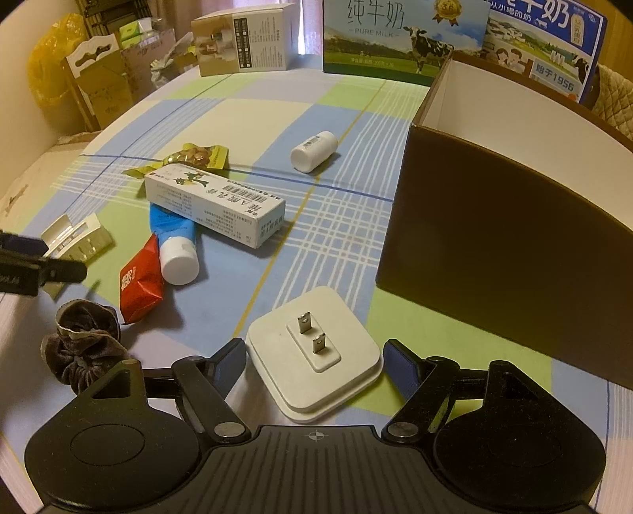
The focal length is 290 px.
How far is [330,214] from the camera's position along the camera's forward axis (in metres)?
0.243

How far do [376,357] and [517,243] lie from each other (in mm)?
87

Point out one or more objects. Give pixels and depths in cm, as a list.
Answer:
- checked cloth (245, 119): 34.8 cm
- white plug adapter (315, 354): 13.0 cm
- brown box (510, 206): 10.5 cm

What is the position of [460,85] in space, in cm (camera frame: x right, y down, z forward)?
(16.1, -21.0, 25.2)

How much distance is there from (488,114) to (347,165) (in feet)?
0.596

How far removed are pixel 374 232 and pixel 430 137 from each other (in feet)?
0.426

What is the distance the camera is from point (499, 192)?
0.104 meters

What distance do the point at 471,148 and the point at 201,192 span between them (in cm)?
18.6

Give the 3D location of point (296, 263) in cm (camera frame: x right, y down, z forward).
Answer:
(-1.5, -0.8, 21.4)

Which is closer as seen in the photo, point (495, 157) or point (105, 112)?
point (495, 157)

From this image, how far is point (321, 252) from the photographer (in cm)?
22.0

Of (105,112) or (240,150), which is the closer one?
(240,150)

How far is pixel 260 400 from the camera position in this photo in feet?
0.516

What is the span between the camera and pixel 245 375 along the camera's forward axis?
0.543ft

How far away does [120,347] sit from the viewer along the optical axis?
151 mm

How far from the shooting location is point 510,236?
11.6 cm

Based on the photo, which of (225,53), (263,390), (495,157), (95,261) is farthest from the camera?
(225,53)

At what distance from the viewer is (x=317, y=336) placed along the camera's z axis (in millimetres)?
136
